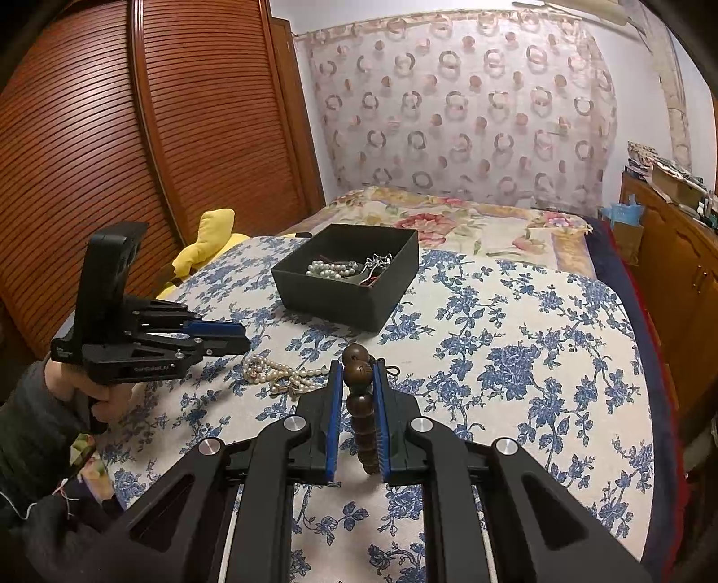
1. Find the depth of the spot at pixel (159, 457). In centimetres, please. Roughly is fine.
18cm.
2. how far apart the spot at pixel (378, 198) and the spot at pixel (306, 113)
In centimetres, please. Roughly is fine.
125cm.
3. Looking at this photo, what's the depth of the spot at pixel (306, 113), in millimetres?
1865mm.
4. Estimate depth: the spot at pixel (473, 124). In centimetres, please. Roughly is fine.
152cm.
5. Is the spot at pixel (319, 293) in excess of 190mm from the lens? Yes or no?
Yes.
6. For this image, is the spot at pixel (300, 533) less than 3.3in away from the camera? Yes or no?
No.
